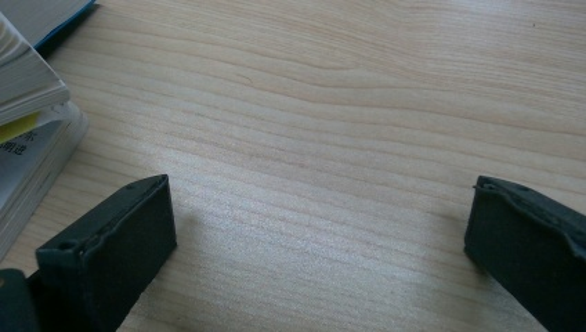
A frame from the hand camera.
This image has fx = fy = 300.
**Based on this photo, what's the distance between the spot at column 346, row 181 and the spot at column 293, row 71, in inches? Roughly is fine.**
Just about 2in.

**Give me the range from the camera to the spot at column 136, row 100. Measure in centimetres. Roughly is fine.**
12cm or so.

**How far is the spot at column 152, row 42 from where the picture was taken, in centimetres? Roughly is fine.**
It's about 13cm away.

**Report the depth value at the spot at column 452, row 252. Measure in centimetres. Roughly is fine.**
The spot at column 452, row 252 sits about 9cm away.

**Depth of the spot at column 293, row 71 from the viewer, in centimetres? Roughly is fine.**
13cm or so.

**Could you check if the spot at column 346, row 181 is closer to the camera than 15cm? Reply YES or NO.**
YES.

